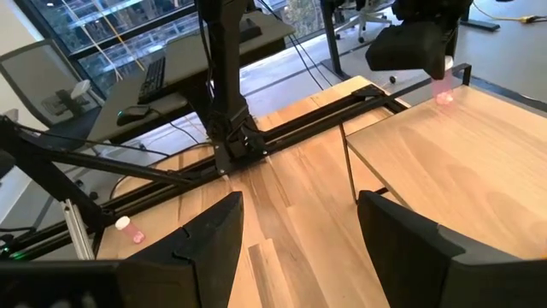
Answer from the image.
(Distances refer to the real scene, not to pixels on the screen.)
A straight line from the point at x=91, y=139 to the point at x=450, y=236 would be 102 cm long.
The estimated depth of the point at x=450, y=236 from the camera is 7 cm.
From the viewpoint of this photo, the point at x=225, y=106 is 55 cm away.
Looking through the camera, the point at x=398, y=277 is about 8 cm away.
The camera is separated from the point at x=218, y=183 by 63 cm.
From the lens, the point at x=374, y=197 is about 10 cm away.
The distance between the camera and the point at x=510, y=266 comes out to 5 cm.
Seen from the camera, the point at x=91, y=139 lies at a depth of 86 cm.
